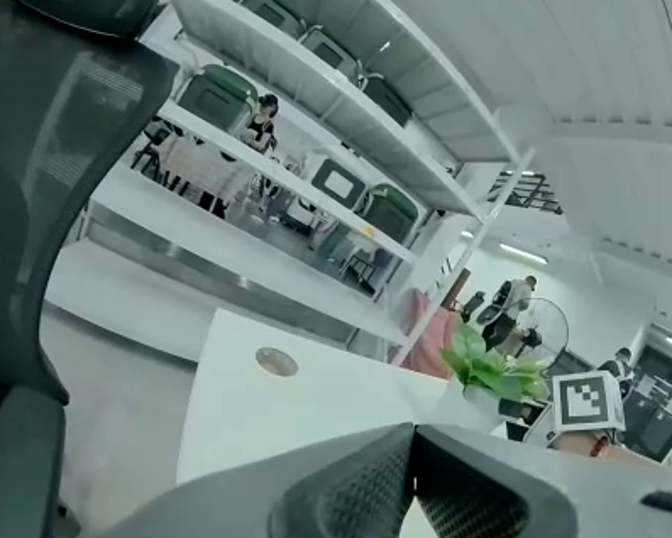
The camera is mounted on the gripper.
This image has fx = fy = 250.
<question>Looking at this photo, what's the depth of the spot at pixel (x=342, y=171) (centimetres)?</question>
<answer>114.8</answer>
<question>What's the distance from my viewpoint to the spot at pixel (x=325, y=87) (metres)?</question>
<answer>0.995</answer>
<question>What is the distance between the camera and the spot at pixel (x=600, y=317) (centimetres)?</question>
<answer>261.5</answer>
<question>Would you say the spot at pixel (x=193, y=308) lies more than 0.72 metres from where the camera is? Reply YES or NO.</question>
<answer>YES.</answer>
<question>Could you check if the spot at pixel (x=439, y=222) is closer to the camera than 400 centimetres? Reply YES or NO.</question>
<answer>YES.</answer>
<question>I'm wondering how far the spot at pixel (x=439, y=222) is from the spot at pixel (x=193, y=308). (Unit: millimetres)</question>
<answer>1650</answer>
